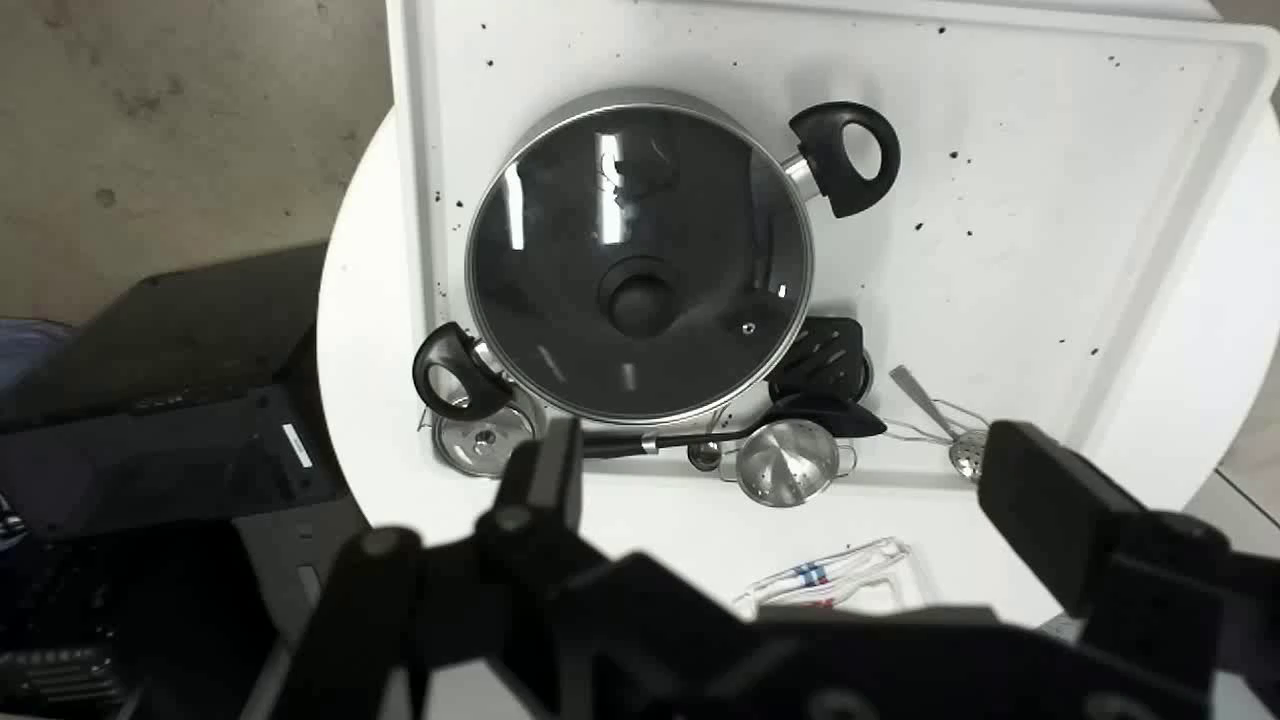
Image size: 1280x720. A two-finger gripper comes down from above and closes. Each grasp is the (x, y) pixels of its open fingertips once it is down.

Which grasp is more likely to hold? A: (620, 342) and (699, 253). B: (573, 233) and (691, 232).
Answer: A

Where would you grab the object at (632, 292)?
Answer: [[582, 296], [695, 284]]

